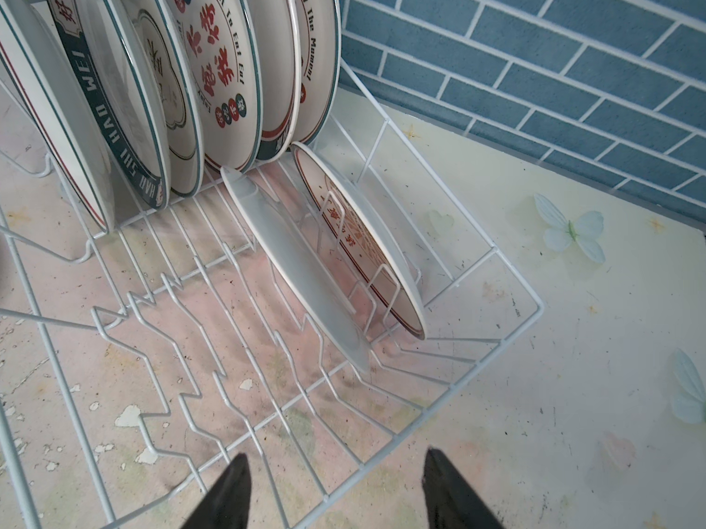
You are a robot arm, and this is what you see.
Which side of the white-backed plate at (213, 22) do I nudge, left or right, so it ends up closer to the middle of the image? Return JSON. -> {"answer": "left"}
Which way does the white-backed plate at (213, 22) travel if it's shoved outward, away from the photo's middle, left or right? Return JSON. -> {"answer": "left"}
